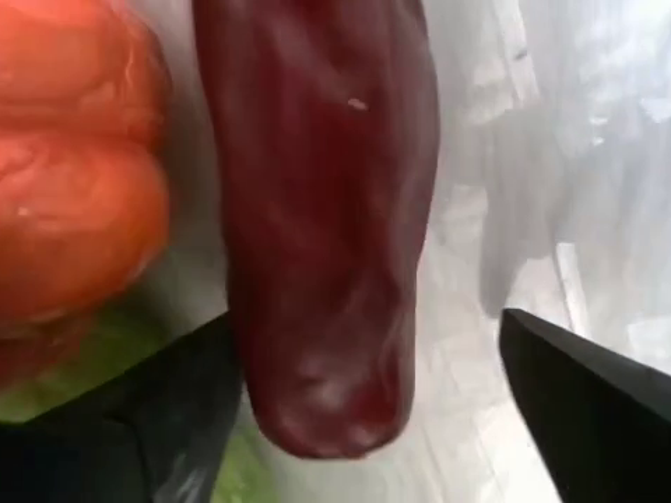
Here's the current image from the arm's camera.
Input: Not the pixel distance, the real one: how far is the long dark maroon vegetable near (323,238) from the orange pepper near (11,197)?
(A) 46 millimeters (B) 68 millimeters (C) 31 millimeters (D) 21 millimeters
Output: (A) 46 millimeters
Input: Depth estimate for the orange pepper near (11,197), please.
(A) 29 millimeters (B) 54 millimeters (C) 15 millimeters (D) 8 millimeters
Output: (B) 54 millimeters
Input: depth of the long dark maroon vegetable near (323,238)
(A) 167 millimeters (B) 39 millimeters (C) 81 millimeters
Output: (C) 81 millimeters
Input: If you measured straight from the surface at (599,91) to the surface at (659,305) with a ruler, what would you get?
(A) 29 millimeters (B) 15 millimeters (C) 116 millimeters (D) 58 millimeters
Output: (D) 58 millimeters
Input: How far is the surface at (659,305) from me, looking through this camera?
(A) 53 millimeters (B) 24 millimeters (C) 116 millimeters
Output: (C) 116 millimeters
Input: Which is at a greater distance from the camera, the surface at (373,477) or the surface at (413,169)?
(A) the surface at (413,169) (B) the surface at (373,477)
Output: (B) the surface at (373,477)
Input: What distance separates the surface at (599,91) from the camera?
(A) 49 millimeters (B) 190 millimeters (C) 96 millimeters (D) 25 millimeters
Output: (C) 96 millimeters
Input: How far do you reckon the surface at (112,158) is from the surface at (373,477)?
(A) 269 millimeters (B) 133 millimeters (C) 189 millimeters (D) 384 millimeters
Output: (B) 133 millimeters
